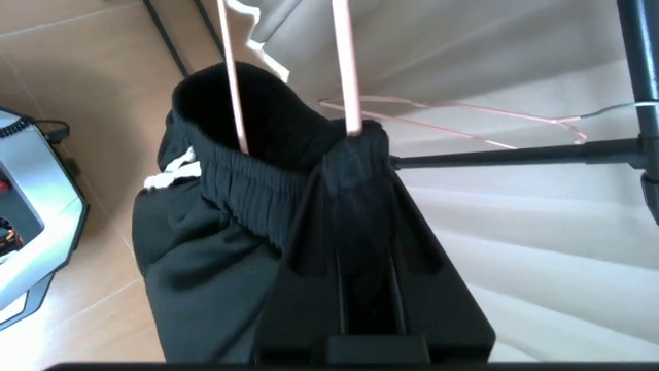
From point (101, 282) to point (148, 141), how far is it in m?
0.491

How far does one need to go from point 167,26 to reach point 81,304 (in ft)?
3.146

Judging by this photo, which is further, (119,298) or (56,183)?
(119,298)

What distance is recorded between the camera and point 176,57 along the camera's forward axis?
3.667 ft

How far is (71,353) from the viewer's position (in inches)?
41.25

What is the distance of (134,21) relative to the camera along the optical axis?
3.469 ft

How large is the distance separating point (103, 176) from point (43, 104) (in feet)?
0.849

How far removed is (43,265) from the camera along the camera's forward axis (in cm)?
83.2

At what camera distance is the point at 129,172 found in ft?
3.561

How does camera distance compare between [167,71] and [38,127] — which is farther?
[167,71]

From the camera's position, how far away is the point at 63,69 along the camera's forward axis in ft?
3.210

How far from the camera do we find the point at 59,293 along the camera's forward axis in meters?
1.021

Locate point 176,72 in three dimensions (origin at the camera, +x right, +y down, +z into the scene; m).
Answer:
(-0.517, -0.393, 1.132)

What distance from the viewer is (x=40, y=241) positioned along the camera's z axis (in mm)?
819

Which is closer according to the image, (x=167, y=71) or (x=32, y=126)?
(x=32, y=126)

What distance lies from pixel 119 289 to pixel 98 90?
654mm

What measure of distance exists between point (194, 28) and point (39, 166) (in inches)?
25.93

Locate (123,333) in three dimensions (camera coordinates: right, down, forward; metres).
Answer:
(-0.695, 0.503, 1.116)

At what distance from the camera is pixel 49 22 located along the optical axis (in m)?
0.953

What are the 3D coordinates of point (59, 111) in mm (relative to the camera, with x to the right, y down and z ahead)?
(-806, -225, 982)

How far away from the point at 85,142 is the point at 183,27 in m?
0.499
